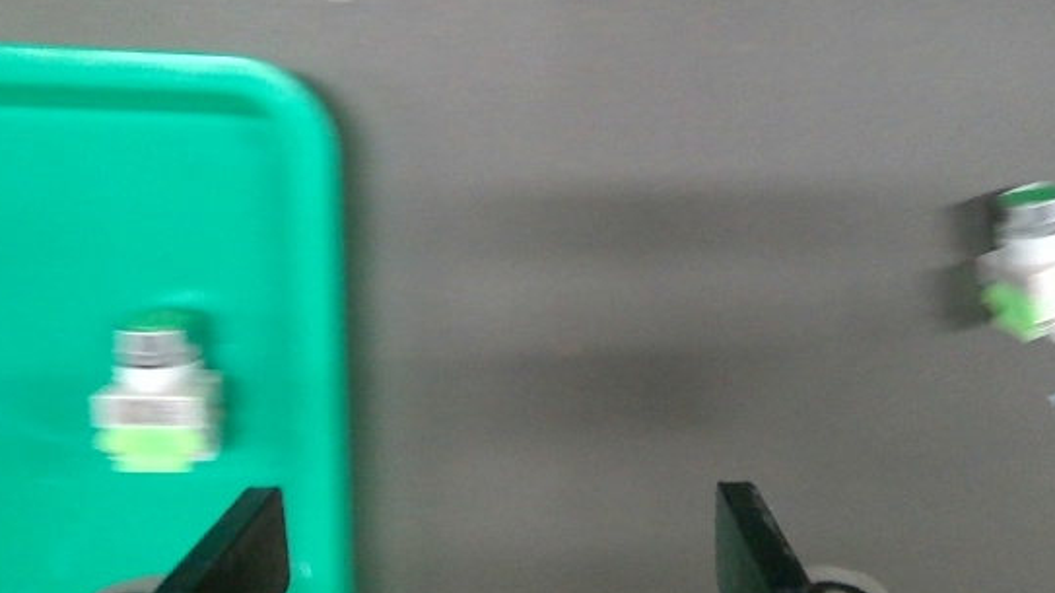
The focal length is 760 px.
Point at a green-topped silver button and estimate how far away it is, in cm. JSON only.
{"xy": [156, 395], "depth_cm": 30.1}
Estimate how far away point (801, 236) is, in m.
0.340
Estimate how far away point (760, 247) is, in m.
0.340
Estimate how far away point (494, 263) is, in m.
0.330
